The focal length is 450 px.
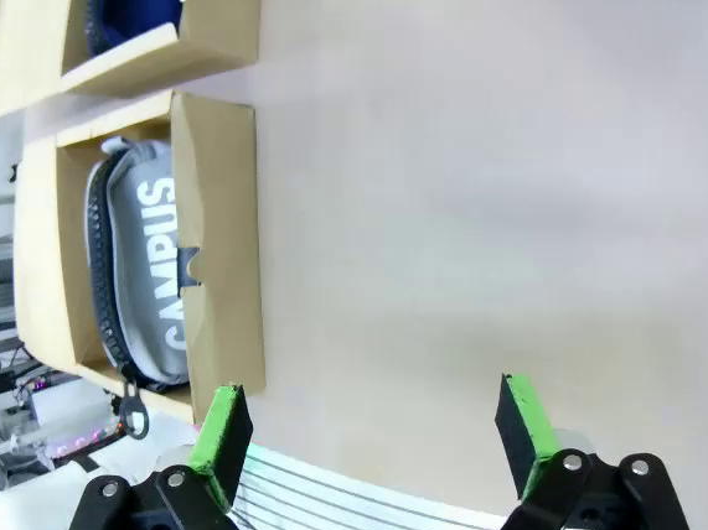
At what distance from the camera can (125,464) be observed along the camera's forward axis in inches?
20.92

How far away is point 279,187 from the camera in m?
0.337

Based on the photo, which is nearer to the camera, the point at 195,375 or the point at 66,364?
the point at 195,375

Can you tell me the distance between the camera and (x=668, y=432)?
0.225 m

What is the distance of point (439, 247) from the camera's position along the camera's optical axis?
28.5 centimetres

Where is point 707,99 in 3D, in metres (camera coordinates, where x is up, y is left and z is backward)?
(0.098, -0.206, -0.192)

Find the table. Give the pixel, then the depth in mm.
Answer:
(469, 193), 272 mm

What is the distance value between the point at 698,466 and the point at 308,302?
1.019 ft

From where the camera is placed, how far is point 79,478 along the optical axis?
0.472 metres

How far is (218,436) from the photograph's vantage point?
11.0cm

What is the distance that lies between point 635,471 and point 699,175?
0.681 feet

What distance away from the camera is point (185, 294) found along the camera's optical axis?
11.26 inches

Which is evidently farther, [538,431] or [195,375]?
[195,375]

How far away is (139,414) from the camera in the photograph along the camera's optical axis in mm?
352

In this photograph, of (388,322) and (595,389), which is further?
(388,322)

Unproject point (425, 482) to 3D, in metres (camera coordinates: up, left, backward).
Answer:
(-0.165, -0.055, -0.313)

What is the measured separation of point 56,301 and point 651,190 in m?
0.497

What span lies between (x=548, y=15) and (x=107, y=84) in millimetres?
359
